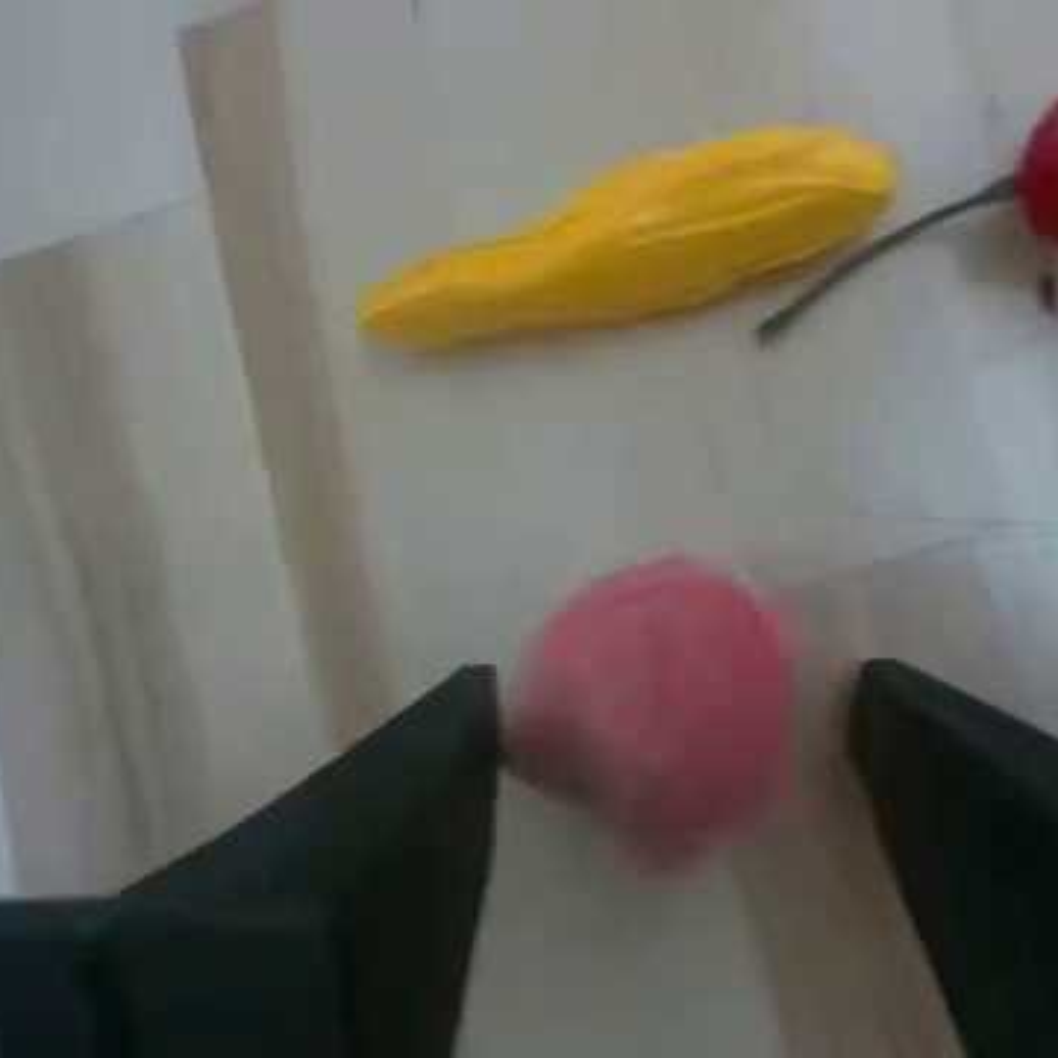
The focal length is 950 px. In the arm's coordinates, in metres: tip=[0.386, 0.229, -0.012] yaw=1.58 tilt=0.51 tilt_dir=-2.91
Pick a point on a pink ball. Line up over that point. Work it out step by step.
Pink ball: at (653, 700)
Going straight down, the gripper lands at: (686, 696)
Error right in the picture ≈ -0.003 m
Error up in the picture ≈ 0.000 m
Picture right, in the arm's axes = (cos(yaw), sin(yaw)) = (cos(1.58), sin(1.58)) = (-0.009, 1.000)
Picture up, in the arm's axes = (-sin(yaw), cos(yaw)) = (-1.000, -0.009)
Move = error right × picture right + error up × picture up = -0.003 × (-0.009, 1.000) + 0.000 × (-1.000, -0.009) = (0.000, -0.003) m
Target = tip + move = (0.386, 0.229) + (0.000, -0.003) = (0.386, 0.226) m
Distance to move = √(0.000² + (-0.003)²) = 0.003 m
Lined up to begin with (within 0.02 m)? 0.003 < 0.02, so yes
